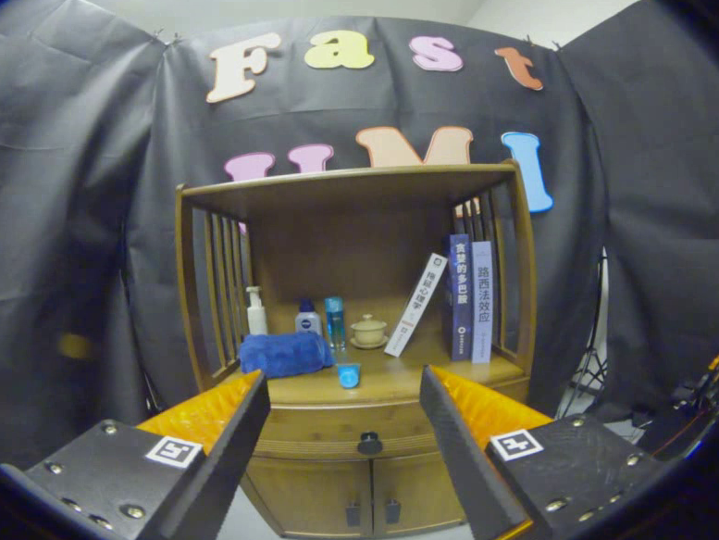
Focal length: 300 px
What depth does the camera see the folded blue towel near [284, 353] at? 52.3 cm.
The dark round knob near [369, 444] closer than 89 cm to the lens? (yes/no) yes
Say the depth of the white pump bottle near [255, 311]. Roughly 66.5 cm from the viewpoint.
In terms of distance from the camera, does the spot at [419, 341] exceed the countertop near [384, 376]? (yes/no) yes
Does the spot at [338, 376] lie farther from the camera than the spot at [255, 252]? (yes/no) no
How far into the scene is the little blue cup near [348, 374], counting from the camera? 46.2 cm or so.
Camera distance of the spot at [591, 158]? It's roughly 87.8 cm from the lens.
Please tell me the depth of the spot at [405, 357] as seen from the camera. Looks like 60.7 cm.
